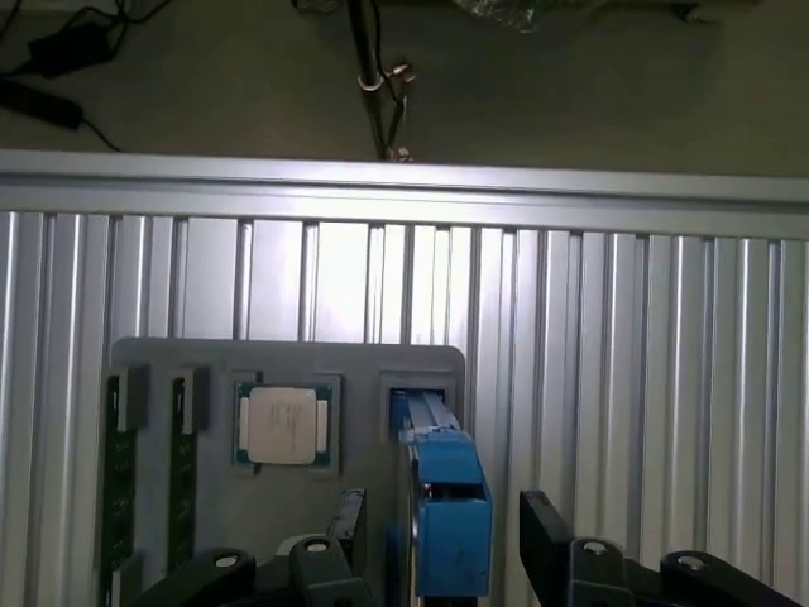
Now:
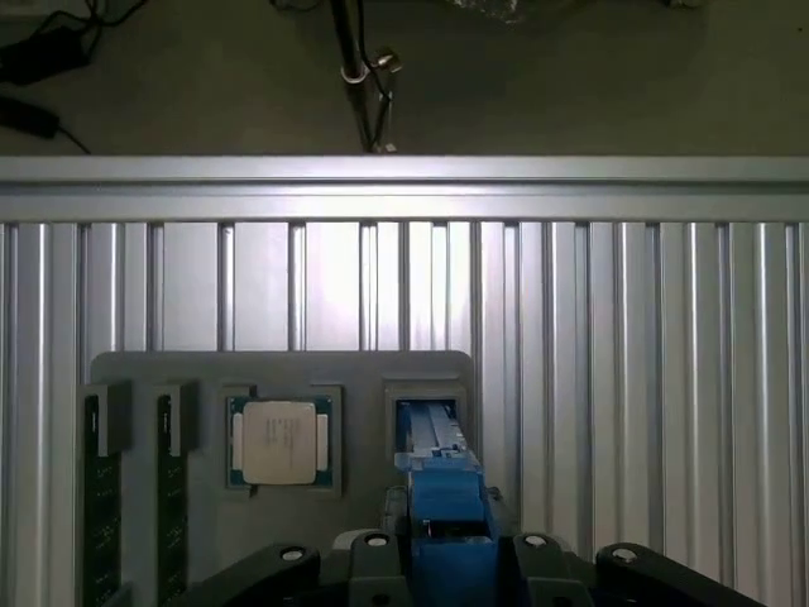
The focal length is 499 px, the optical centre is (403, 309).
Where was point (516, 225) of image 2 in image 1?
[514, 232]
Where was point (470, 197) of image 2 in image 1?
[473, 205]
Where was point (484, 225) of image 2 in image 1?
[485, 231]
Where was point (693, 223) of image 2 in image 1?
[681, 237]
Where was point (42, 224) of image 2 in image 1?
[77, 215]
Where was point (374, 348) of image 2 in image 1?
[378, 341]
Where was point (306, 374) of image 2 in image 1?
[313, 363]
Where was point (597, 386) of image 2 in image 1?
[584, 386]
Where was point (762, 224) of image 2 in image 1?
[747, 240]
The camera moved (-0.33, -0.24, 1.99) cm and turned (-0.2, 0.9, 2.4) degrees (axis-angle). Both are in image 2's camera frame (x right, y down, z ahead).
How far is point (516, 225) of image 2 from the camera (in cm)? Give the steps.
In image 1: (514, 232)
Lens distortion: small
Corrected for the turn = (514, 232) rotated by (0.2, -0.9, -2.4) degrees = (503, 226)
Shift in x = 503 - 516 = -13 px
Pixels from centre = 503 - 403 = 100 px
Depth = (focal length · move right - pixels from centre · move ahead) / shift = (499 · (-0.33) - 100 · 1.99) / (-13) = (-164.67 - 199) / (-13) = -363.67 / (-13) = 28.0 cm
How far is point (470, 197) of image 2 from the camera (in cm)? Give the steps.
In image 1: (473, 205)
Lens distortion: small
Corrected for the turn = (473, 205) rotated by (0.2, -0.9, -2.4) degrees = (461, 201)
Shift in x = 461 - 470 = -9 px, too small to triangulate
Depth ≈ 27.9 cm
